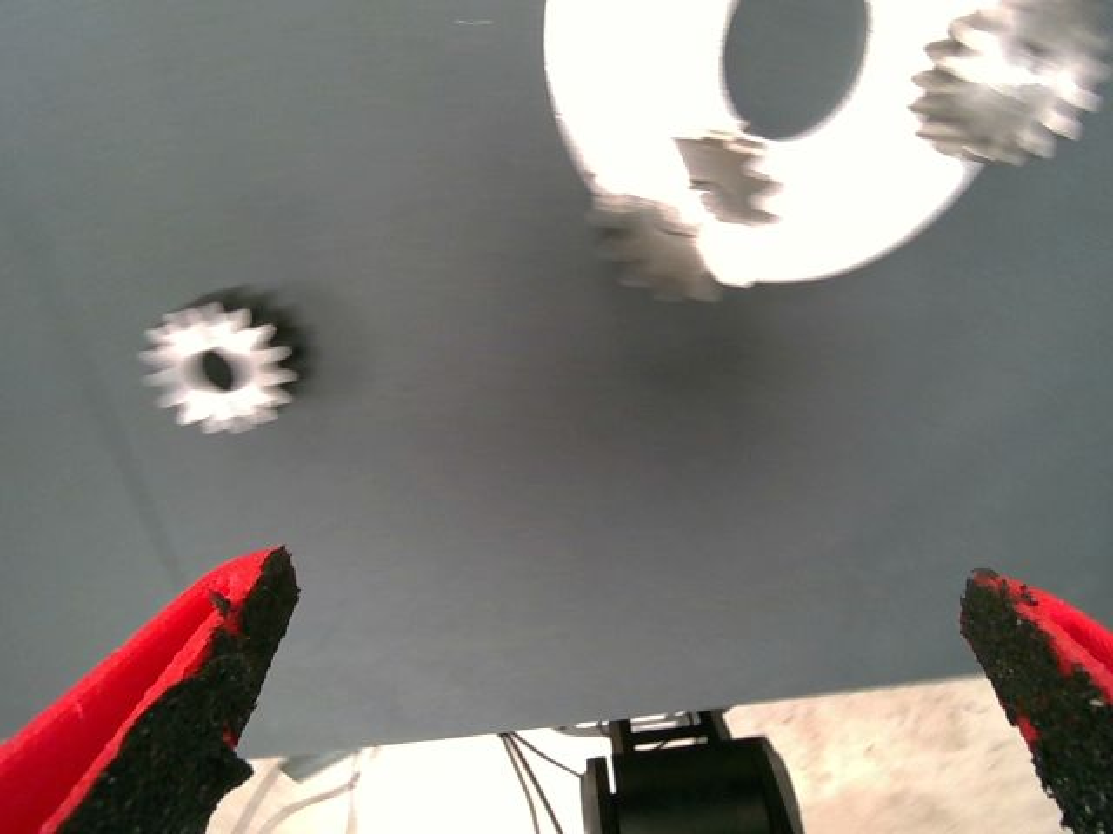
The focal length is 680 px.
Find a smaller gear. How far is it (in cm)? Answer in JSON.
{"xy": [221, 357], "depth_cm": 21.1}
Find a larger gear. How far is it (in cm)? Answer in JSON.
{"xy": [1018, 70], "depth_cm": 17.5}
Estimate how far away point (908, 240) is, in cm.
22.8
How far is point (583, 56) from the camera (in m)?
0.197
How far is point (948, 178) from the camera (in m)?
0.215
